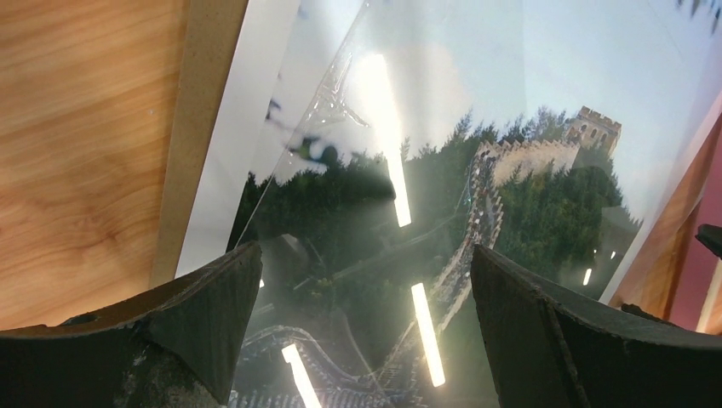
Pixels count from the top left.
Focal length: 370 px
**Which object lies further away from the lens, the point at x=366, y=76 or the point at x=644, y=143?**
the point at x=644, y=143

**Can you tell how far the point at x=222, y=289 is from the camera? Say it as you would aloud.**
eleven centimetres

**Report the depth value at the point at x=470, y=83. Say it as you would aloud.**
seventeen centimetres

**how far apart the point at x=29, y=126 and the point at x=644, y=143
Say it as you would aloud.**
thirty centimetres

**How much farther away does the point at x=412, y=289 sit than the point at x=29, y=126? Say it as you would aloud.**
eight centimetres

**What depth would a depth sensor at the camera report for the point at x=426, y=252? Say it as you would aloud.**
nineteen centimetres

**The point at x=222, y=289 is how far from the point at x=412, y=289? Say it as you would aloud.**
twelve centimetres

**What's the 3D distance the point at x=366, y=76 to the point at x=470, y=83? Say it as you would aloud.**
five centimetres

